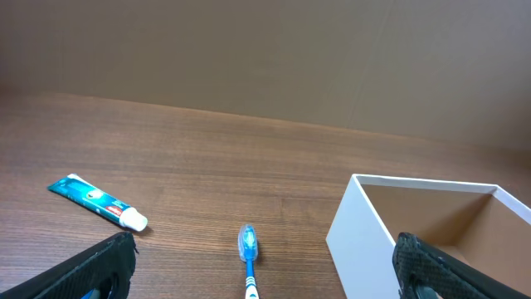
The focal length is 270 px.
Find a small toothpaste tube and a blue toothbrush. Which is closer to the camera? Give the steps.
Small toothpaste tube: at (72, 187), depth ≈ 32.3 cm
Blue toothbrush: at (247, 241), depth ≈ 28.6 cm
Comparison: 28.6 < 32.3
Closer to the camera: blue toothbrush
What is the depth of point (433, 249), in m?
0.077
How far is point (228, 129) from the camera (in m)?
0.547
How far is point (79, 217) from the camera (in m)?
0.302
